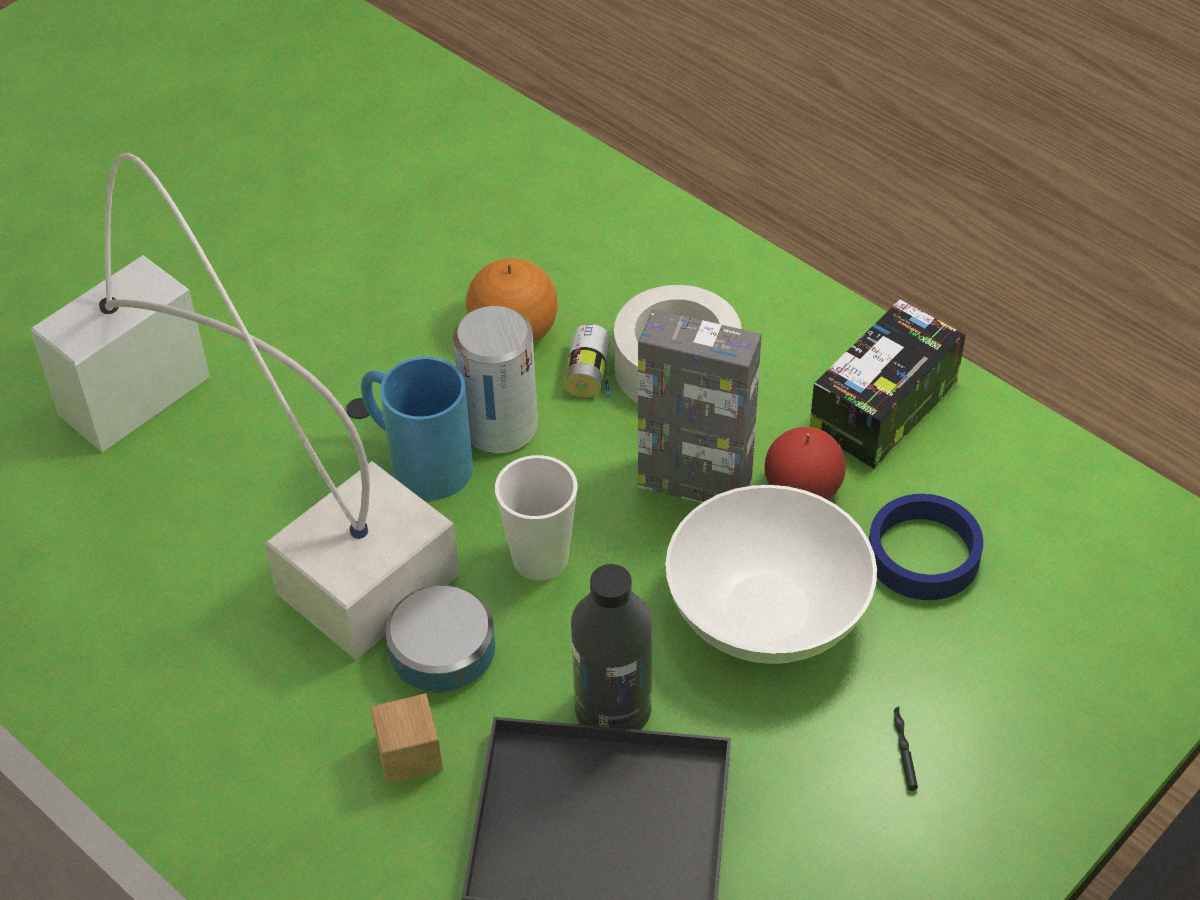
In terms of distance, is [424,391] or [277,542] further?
[424,391]

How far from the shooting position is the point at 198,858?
148.2 cm

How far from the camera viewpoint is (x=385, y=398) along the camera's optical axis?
1636 mm

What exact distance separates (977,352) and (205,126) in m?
1.158

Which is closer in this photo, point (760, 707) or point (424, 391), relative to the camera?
point (760, 707)

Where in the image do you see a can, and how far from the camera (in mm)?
[497,377], 1654 mm

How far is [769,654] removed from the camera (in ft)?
5.000

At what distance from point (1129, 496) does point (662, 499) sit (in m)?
0.394

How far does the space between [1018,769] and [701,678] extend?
0.253 meters

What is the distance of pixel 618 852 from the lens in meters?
1.476

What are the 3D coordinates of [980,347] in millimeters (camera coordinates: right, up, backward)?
(516, 139, -2716)

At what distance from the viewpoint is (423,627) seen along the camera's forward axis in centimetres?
157.2

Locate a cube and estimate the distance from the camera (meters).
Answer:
(406, 738), 1.496 meters

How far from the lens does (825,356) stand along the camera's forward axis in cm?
180.1

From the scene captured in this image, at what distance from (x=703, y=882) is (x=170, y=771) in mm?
416

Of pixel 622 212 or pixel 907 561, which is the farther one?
pixel 622 212

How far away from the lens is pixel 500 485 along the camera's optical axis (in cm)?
159.4

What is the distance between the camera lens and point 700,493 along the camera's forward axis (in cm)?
168.4

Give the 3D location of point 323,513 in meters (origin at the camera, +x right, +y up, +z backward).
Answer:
(-0.221, -0.051, -1.601)
